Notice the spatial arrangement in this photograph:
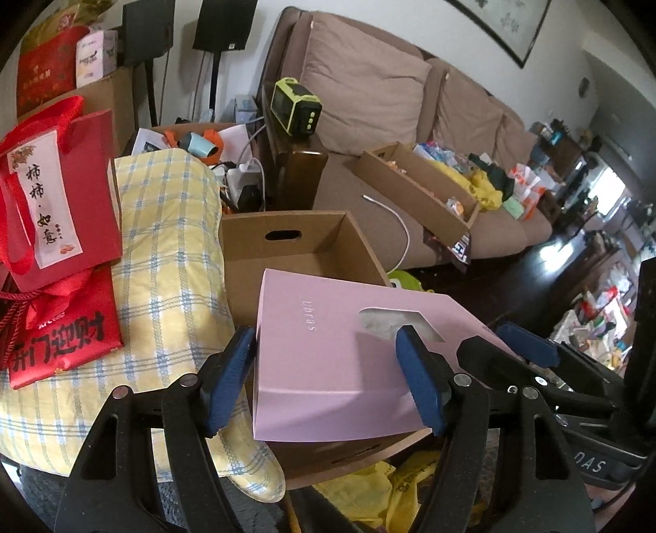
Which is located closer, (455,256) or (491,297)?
(455,256)

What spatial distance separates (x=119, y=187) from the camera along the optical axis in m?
0.227

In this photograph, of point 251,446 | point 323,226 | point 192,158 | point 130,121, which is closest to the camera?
point 251,446

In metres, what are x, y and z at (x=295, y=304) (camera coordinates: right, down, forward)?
(-0.015, 0.020, 0.127)

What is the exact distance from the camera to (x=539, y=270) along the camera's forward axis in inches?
63.36

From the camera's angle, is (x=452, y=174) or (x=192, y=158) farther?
(x=452, y=174)

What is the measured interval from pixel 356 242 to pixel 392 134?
0.591m

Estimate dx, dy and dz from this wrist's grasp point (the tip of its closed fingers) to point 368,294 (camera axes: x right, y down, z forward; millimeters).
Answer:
(27, -16, 24)

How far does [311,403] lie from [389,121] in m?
0.898

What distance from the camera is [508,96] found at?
1143 millimetres

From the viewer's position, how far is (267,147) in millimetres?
517

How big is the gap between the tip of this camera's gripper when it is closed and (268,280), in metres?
0.042

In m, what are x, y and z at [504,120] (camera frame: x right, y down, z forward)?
(1.032, -0.826, 1.013)

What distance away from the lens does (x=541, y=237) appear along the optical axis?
1070 millimetres

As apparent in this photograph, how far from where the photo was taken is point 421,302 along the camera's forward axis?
0.534 ft

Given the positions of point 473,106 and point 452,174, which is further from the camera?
point 473,106

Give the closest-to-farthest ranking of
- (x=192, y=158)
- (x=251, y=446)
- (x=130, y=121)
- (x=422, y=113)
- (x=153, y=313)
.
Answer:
(x=251, y=446), (x=153, y=313), (x=192, y=158), (x=130, y=121), (x=422, y=113)

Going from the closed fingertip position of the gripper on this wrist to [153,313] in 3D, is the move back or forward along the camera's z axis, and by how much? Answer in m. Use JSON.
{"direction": "forward", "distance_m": 0.028}

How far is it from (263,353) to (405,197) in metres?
0.635

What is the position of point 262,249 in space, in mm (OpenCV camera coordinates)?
(-112, -27, 444)

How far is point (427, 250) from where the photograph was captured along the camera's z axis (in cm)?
62.8

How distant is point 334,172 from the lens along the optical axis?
68.8 cm

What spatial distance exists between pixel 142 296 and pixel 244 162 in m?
0.574

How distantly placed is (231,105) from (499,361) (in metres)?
1.165

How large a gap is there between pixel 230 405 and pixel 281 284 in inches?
3.05

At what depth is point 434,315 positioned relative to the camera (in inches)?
5.93

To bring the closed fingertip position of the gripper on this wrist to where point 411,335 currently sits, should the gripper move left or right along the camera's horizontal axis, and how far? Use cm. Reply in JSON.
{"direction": "right", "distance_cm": 3.5}
